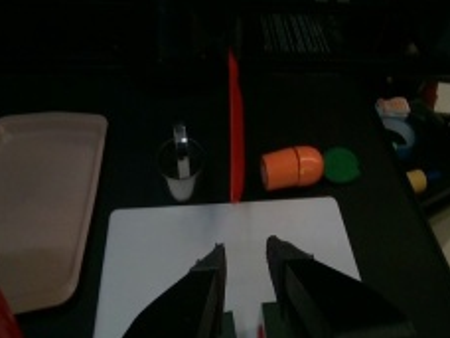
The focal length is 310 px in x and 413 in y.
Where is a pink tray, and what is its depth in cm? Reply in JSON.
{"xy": [44, 169], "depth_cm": 37.9}
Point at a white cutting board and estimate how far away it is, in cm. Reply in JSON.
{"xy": [147, 250], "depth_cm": 33.0}
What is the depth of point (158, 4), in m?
0.433
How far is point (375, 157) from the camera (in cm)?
42.4
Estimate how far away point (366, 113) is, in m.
0.471
